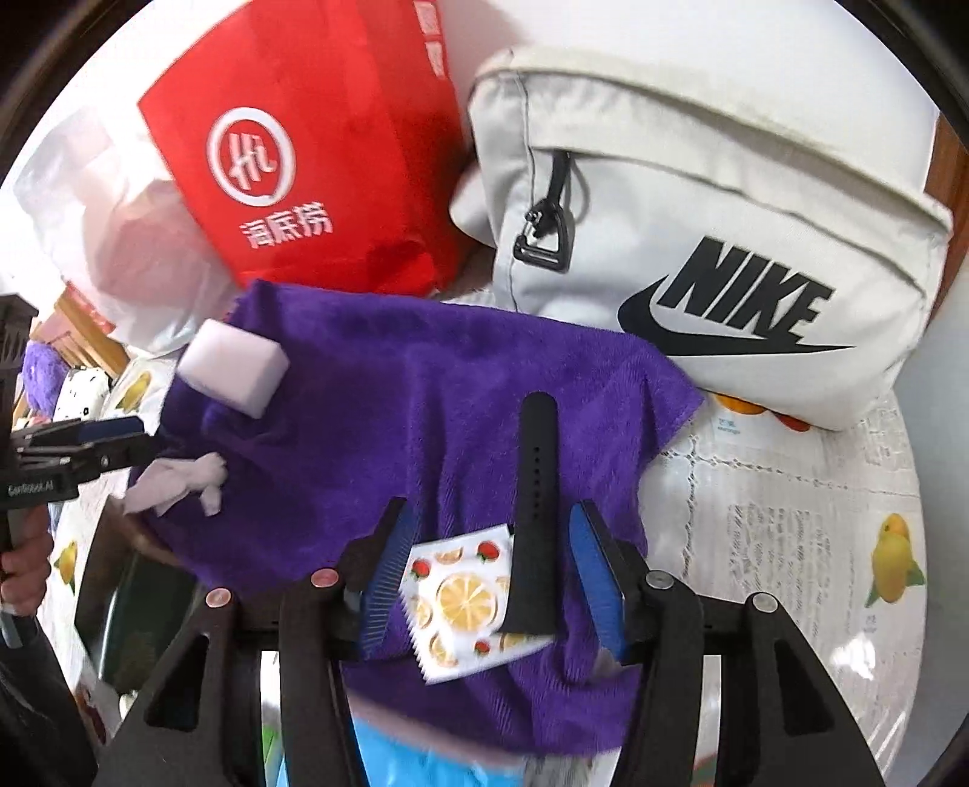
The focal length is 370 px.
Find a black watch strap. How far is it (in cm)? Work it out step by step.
Position in the image: (536, 503)
Edge pixels: (514, 511), (560, 516)
Size in pixels = √((560 - 514)² + (516 - 511)²) = 46 px
True size ≈ 2.3 cm
Distance = focal length · true size / size in pixels = 370 · 2.3 / 46 = 18.5 cm
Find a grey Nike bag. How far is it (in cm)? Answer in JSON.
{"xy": [714, 255], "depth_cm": 14.2}
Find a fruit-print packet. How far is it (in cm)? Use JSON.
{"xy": [459, 605], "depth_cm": 14.8}
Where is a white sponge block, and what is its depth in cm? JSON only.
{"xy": [232, 367], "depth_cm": 21.2}
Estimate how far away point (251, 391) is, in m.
0.211
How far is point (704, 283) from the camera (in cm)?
15.1
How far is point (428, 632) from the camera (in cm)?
14.1
